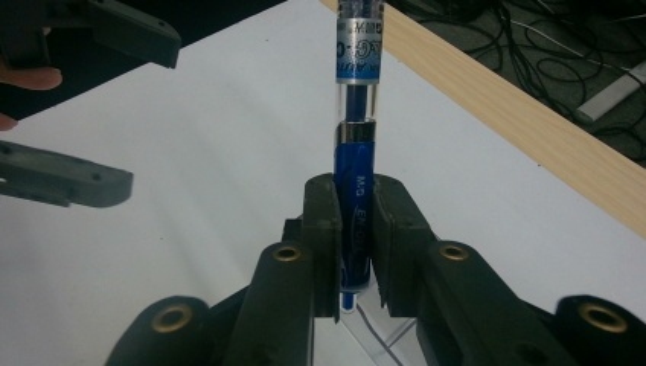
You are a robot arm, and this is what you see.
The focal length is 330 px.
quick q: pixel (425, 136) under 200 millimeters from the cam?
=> no
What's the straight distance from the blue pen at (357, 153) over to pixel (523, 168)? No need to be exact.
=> Somewhere around 295 millimeters.
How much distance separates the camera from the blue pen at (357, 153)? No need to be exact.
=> About 92 millimeters from the camera.
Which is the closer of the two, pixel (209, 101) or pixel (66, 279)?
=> Pixel (66, 279) is closest.
